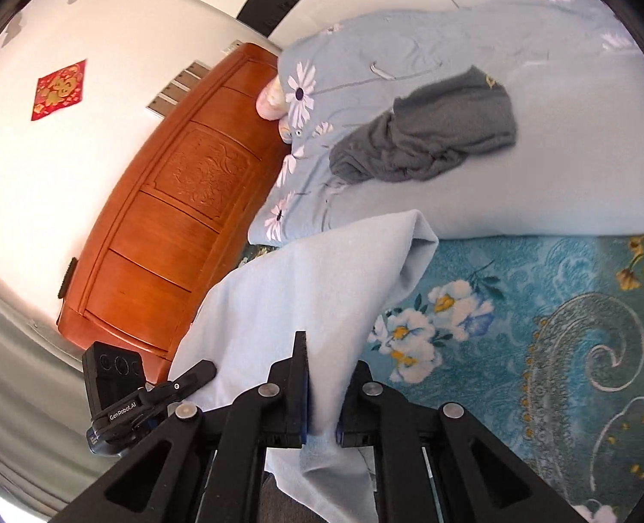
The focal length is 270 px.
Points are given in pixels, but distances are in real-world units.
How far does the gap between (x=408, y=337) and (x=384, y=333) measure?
4.5cm

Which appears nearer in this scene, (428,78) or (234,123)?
(428,78)

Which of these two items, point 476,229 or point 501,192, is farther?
point 476,229

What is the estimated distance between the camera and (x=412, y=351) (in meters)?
0.313

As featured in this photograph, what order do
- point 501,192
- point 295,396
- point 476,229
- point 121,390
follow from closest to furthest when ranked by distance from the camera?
point 295,396 → point 121,390 → point 501,192 → point 476,229

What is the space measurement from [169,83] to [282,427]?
1547 mm

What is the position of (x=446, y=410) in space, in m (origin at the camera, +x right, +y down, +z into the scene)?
(0.038, 0.044, 0.064)

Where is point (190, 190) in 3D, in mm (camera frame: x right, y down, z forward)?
(-522, -288, 936)

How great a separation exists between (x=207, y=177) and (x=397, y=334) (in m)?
0.960

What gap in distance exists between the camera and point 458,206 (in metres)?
0.311

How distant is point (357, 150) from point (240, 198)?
2.271 feet

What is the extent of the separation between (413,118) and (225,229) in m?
0.840

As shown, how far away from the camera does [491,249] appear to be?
290mm

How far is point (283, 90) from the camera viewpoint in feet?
2.727

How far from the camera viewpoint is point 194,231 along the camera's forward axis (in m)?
0.946

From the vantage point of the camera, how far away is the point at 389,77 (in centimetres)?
62.8

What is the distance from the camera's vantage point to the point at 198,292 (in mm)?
956

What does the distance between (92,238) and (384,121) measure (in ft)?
3.530

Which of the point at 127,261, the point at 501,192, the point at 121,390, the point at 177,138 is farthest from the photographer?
the point at 177,138

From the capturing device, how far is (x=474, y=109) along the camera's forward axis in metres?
0.309

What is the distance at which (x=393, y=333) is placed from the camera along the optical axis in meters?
0.352

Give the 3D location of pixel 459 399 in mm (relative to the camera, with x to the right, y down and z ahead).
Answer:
(153, 151, 233)

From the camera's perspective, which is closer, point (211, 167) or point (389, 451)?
point (389, 451)
